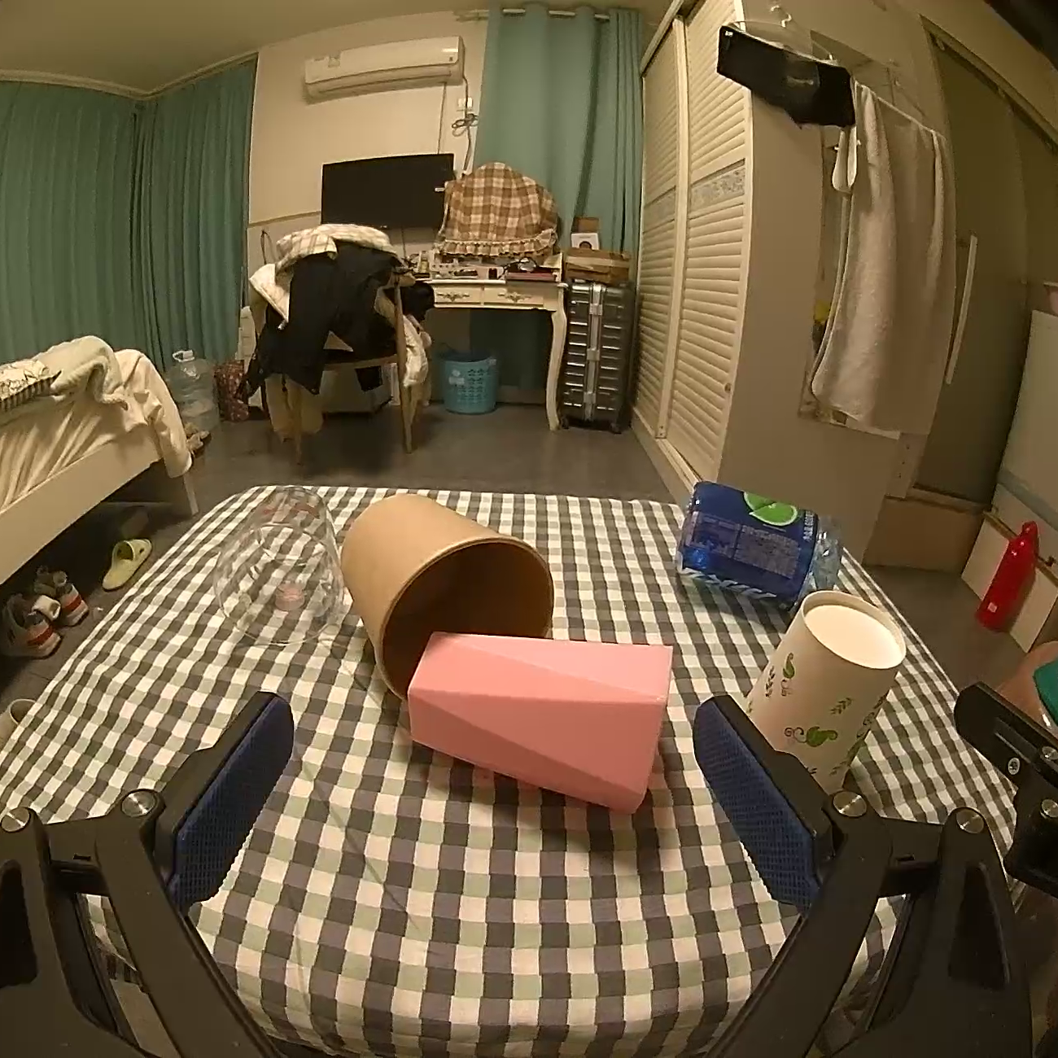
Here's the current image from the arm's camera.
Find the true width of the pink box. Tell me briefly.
Close to 55 millimetres.
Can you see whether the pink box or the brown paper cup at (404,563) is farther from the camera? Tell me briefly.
Farther: the brown paper cup
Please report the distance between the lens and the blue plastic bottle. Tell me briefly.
Maybe 290 millimetres.
